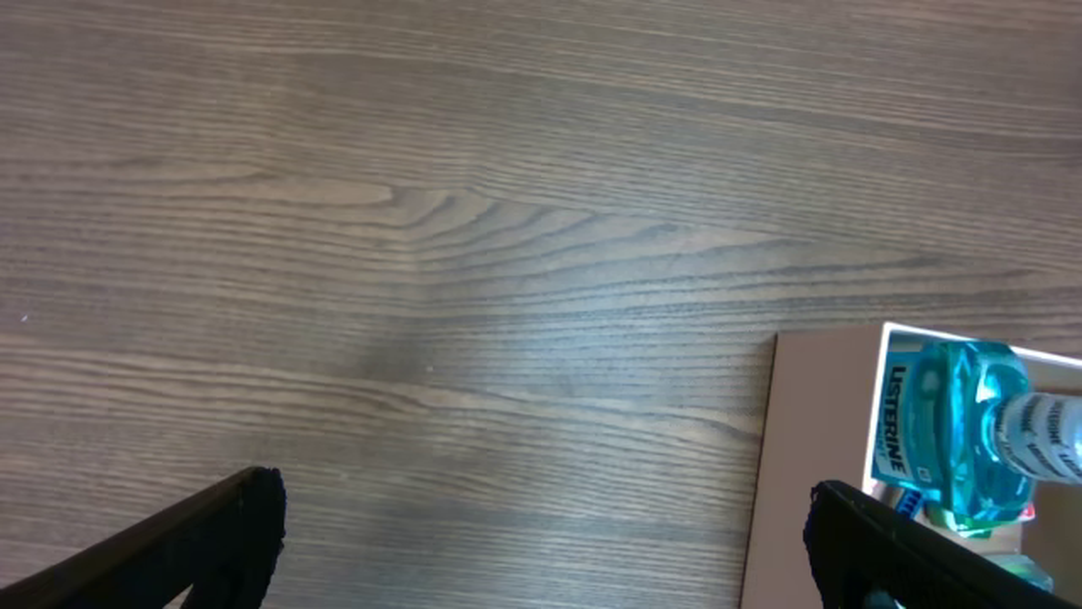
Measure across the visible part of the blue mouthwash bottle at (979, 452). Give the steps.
True span ≈ 7.8 cm
Edges: (971, 519), (992, 344)
Apparent span = √((992 − 971)² + (519 − 344)²) = 176 px
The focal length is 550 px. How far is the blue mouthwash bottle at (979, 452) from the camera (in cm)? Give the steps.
Depth = focal length × true span ÷ apparent span = 550 × 7.8 ÷ 176 = 24.4 cm
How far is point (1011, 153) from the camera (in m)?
0.388
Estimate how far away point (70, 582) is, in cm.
5.7
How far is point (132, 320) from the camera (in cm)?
32.7
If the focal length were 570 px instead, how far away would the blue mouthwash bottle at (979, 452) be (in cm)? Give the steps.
Depth = focal length × true span ÷ apparent span = 570 × 7.8 ÷ 176 = 25.3 cm
